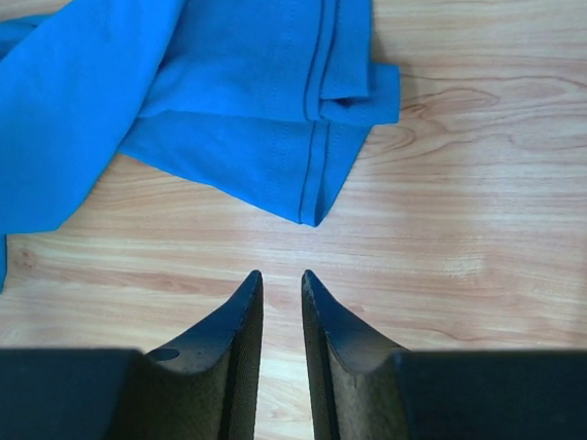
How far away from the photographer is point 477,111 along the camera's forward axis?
0.589ft

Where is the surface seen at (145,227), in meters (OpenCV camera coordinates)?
(-0.101, 0.005, 0.270)

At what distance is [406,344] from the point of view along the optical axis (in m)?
0.23

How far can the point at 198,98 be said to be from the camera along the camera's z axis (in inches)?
8.05

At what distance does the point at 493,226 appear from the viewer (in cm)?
19.5

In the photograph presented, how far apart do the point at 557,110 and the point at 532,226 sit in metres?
0.05

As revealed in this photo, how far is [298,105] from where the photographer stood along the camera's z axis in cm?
18.4

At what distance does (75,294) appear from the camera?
12.66 inches

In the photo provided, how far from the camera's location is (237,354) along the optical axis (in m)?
0.07

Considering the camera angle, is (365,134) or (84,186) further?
(84,186)

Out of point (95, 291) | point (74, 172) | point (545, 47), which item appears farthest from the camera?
point (95, 291)

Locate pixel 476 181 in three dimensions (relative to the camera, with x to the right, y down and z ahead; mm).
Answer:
(87, -18, 190)

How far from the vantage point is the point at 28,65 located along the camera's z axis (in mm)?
216

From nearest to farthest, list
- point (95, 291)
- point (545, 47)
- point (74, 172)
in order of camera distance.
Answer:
point (545, 47) < point (74, 172) < point (95, 291)

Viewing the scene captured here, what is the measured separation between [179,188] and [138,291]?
0.321ft

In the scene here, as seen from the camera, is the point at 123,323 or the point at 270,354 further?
the point at 123,323

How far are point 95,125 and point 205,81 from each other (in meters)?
0.08

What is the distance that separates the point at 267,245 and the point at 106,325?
0.17m

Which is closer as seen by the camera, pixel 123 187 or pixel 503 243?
pixel 503 243

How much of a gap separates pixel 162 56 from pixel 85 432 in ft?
0.65

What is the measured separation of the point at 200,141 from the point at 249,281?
0.397ft

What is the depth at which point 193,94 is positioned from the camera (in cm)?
20.4

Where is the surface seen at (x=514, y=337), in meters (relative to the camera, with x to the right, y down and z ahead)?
(0.118, 0.063, 0.211)
